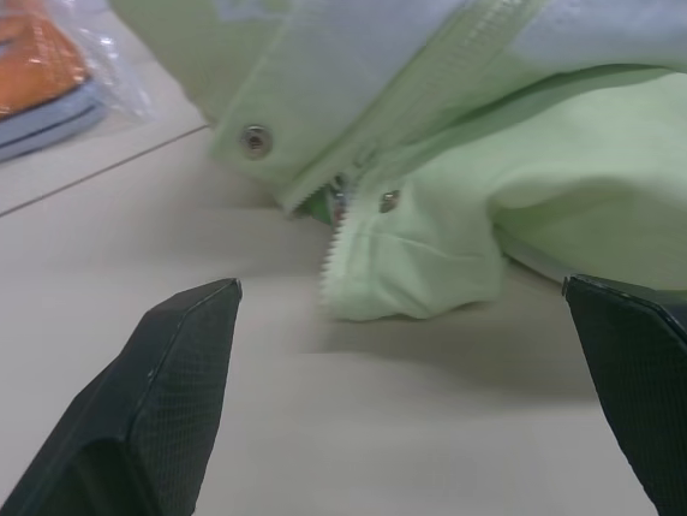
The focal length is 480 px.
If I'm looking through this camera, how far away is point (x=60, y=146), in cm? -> Point (x=60, y=146) sits about 34.6 cm away.
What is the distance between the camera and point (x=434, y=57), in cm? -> I'd estimate 15.3 cm.
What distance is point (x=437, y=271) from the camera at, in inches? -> Looks like 6.0 in.
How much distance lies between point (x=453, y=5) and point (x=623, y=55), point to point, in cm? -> Around 5.6 cm.
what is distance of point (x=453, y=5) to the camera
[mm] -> I'd say 144 mm.
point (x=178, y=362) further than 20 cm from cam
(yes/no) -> no
